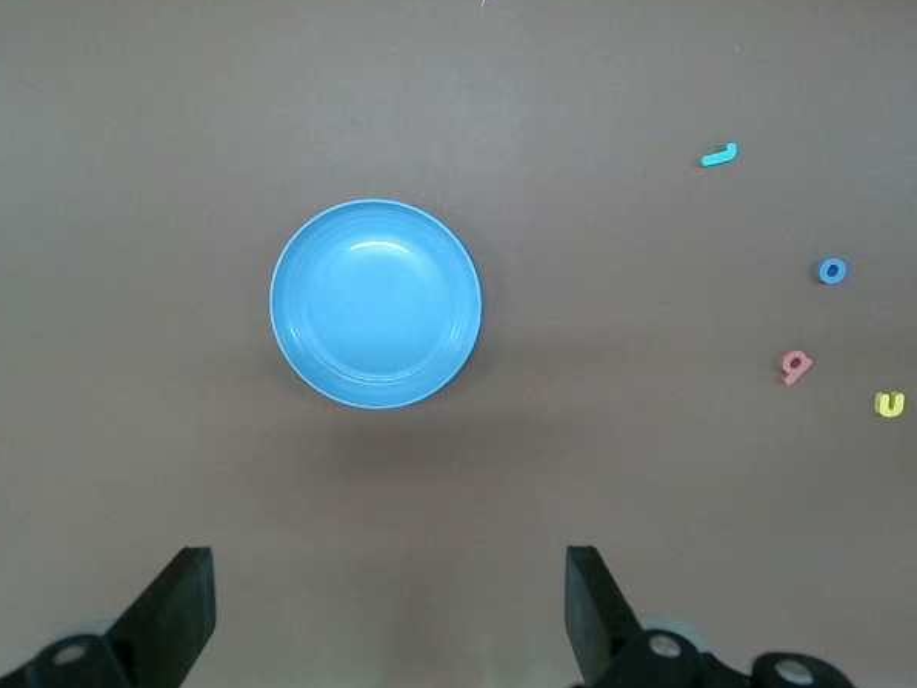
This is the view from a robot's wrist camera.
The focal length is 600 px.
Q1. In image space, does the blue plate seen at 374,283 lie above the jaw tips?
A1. yes

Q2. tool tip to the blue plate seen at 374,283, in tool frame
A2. left 4.3 centimetres, then up 7.3 centimetres, then forward 41.3 centimetres

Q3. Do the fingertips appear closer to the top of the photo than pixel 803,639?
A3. yes

